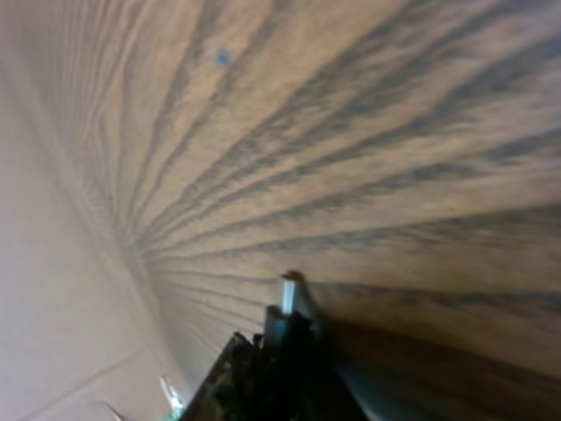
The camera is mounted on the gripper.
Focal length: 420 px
<question>For my depth test, please say which of the spot at pixel x=422, y=265 and the spot at pixel x=266, y=204 is the farther object.</question>
<answer>spot at pixel x=266, y=204</answer>
<question>Give me the difference in range between the spot at pixel x=103, y=376 and the spot at pixel x=98, y=62, the first being farther. (Unit: cm) Digits only.</question>
<answer>65.0</answer>
<question>Please report the distance between the lens and the spot at pixel x=236, y=96. (Unit: cm) Digits only.</question>
<answer>7.7</answer>
<question>Tell me the distance from the camera to the spot at pixel x=200, y=105. (Unit: cm) Digits only.</question>
<answer>9.2</answer>
<question>How far back from the lens is the spot at pixel x=347, y=34? (Unit: cm) Digits only.</question>
<answer>4.9</answer>
